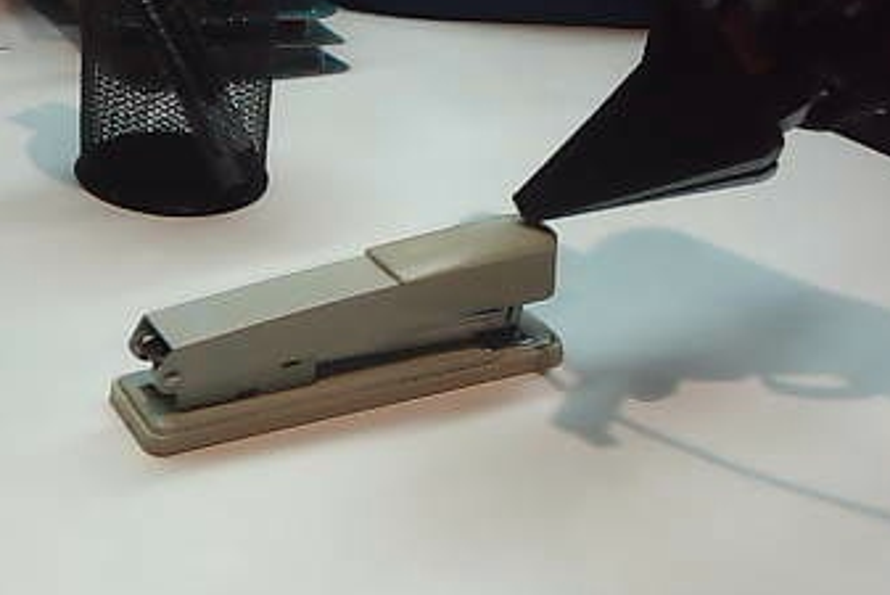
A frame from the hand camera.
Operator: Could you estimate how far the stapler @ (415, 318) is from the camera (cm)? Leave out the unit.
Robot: 37.8
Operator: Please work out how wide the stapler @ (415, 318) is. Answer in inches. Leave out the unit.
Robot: 1.9
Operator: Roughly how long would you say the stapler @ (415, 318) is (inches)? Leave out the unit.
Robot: 5.7
